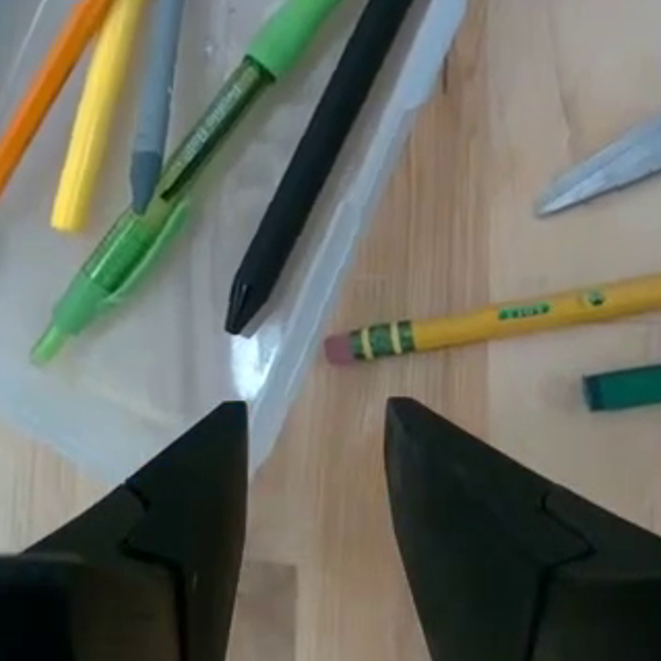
**If the gripper sweeps from the far right of the camera view to the far left, does it pass the yellow pen located at (x=102, y=106) after or before passing its current position?**
after

**If a cursor moved straight across the picture from left to right, would it pass the black pen located at (x=337, y=114) before the grey pencil located at (x=155, y=73)?**
no

**If this photo were flipped left-to-right, would the black pen located at (x=337, y=114) appear to the right or left of the grey pencil located at (x=155, y=73)?**
left

**Viewing the camera frame through a mirror by mistake, on which side of the gripper would the yellow pen located at (x=102, y=106) seem to be, right or left?**
right

